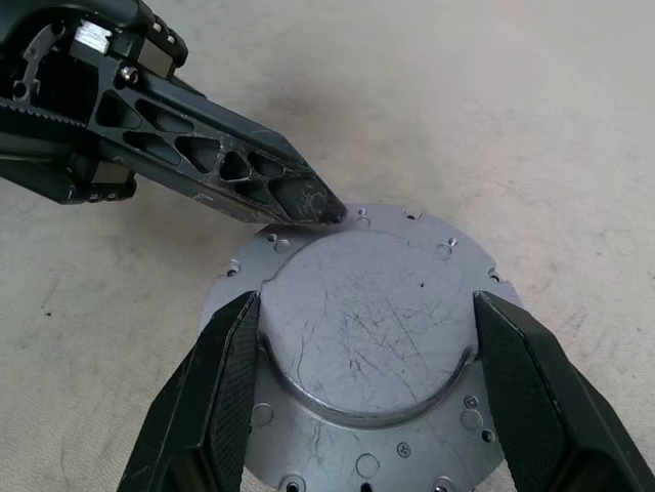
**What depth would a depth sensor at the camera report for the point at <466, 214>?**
16.6 centimeters

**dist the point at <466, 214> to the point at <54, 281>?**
16.1 centimeters

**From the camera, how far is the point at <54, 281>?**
14.7 centimeters

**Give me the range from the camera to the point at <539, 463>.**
6.8 centimeters

